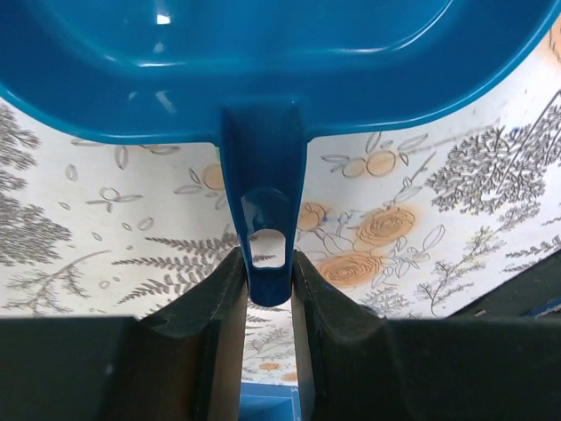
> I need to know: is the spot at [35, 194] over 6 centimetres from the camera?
yes
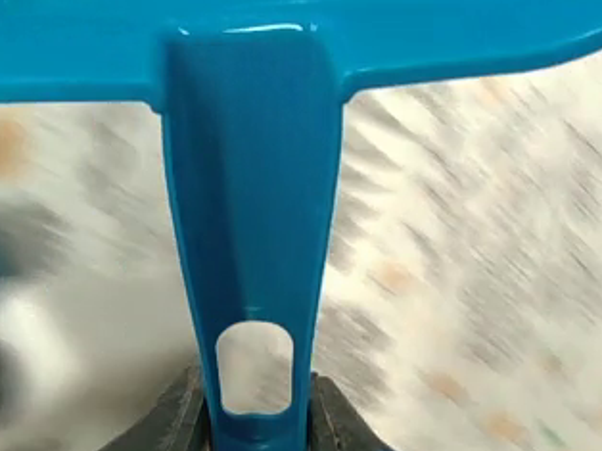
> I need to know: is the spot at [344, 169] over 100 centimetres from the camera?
no
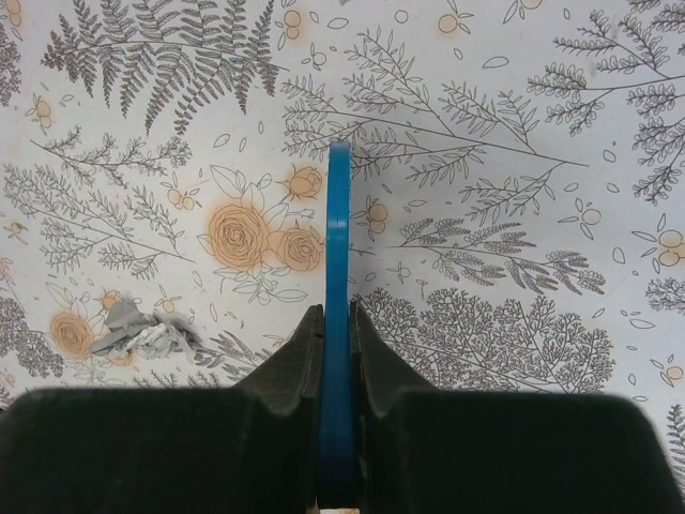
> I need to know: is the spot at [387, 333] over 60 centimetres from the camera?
no
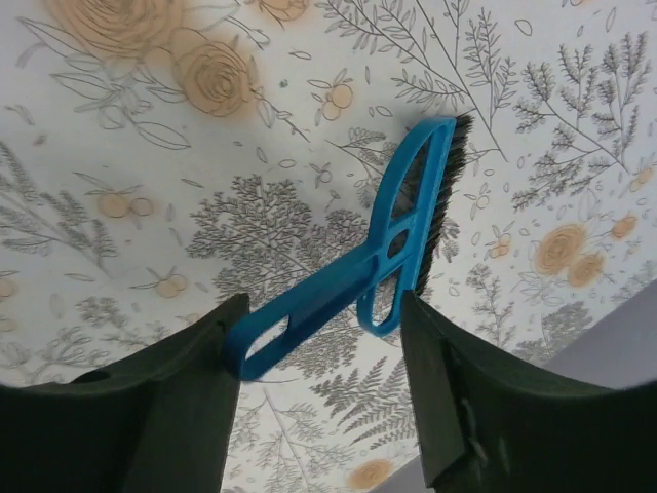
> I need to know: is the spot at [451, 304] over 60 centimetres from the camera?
no
